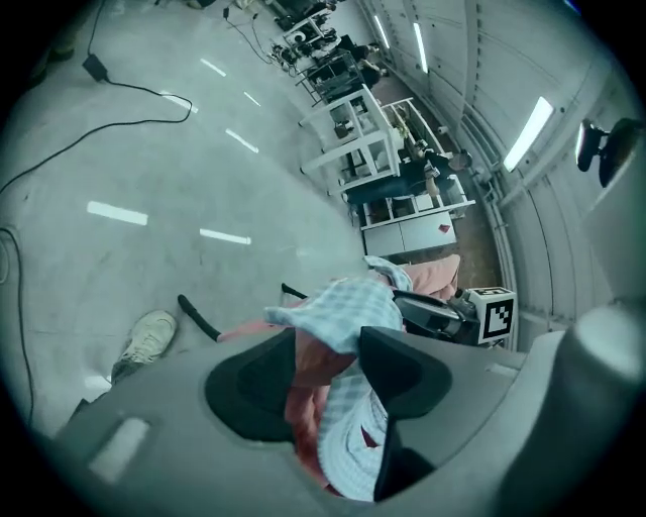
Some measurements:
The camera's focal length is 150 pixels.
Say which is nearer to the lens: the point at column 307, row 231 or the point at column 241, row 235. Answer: the point at column 241, row 235
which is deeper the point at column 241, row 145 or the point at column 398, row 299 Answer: the point at column 241, row 145
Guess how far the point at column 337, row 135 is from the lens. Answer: 259.9 centimeters
